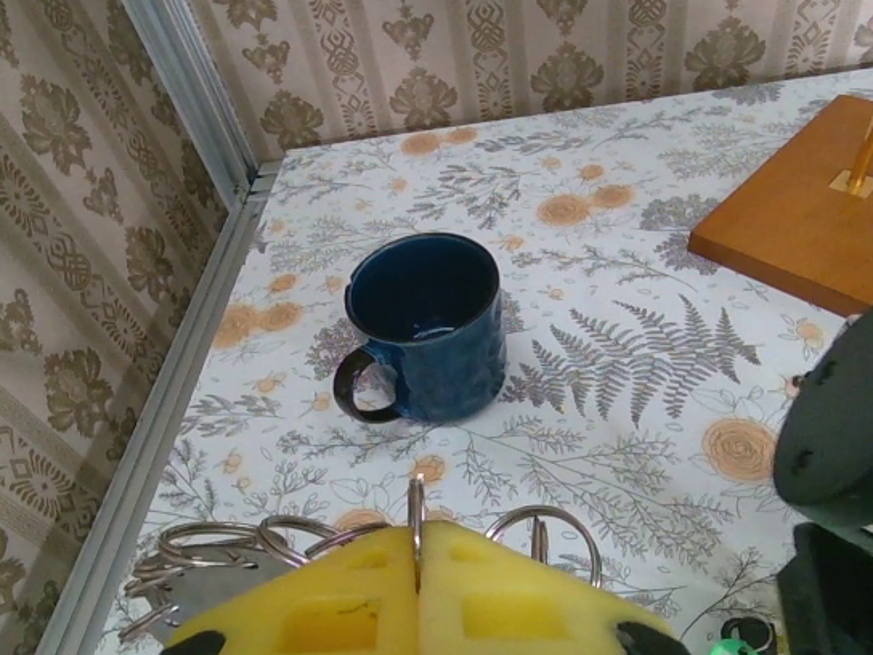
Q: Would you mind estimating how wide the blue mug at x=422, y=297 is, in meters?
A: 0.081 meters.
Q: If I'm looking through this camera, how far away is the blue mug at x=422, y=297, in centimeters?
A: 40.2 centimeters.
